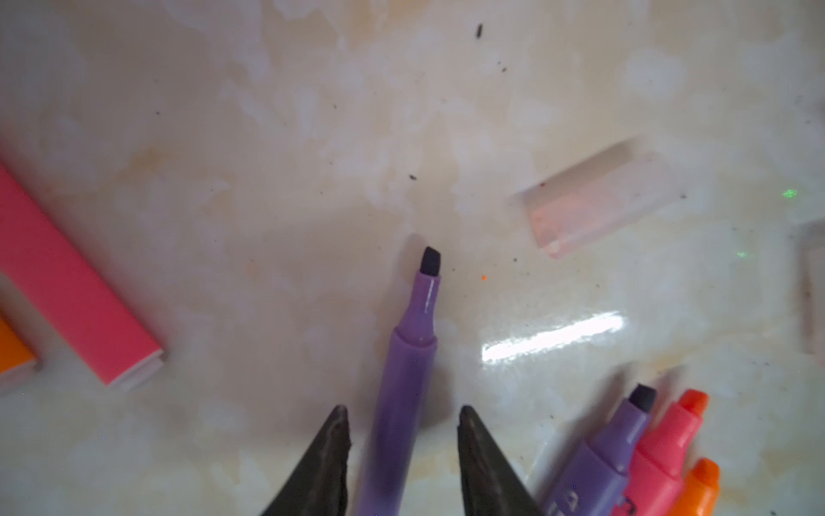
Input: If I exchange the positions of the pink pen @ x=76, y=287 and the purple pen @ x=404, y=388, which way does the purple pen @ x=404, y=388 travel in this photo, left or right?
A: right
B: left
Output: B
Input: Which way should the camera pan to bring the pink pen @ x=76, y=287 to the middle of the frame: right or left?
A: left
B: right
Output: A
